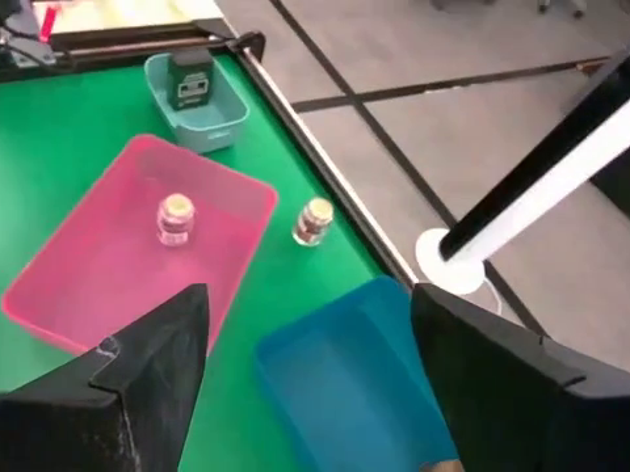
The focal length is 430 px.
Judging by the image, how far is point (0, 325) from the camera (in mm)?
394

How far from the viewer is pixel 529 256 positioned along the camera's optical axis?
1.99 meters

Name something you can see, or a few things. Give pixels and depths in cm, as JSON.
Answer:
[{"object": "blue tray", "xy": [355, 374], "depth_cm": 48.6}]

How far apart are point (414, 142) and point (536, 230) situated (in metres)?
0.71

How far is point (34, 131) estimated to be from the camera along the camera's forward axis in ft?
1.73

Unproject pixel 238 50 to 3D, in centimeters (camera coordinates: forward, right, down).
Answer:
(72.1, -13.3, -31.9)

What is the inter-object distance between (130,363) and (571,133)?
1386mm

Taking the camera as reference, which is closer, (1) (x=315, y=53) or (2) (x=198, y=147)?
(2) (x=198, y=147)

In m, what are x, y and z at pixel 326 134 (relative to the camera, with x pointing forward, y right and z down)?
(1.998, 0.047, -0.474)

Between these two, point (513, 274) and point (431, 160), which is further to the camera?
point (431, 160)

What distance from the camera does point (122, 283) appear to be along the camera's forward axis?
0.46 metres

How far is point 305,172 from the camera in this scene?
2.074 feet

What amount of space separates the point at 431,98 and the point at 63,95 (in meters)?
2.20

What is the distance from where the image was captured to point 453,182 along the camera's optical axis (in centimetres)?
209.1

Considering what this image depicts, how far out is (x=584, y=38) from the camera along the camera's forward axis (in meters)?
3.63

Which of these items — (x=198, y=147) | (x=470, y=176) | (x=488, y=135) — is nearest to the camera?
(x=198, y=147)

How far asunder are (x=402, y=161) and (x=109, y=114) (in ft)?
5.40

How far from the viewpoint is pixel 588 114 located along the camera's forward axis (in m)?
1.16
